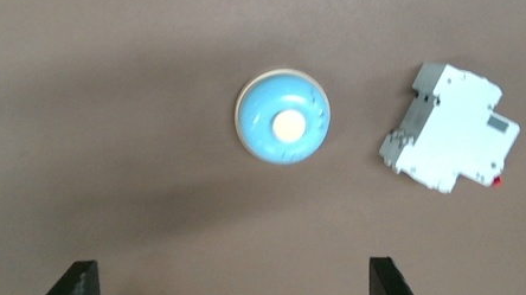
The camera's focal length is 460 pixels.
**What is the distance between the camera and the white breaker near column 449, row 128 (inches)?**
around 11.6 inches

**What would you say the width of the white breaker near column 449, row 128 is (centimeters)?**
around 6.9 centimeters

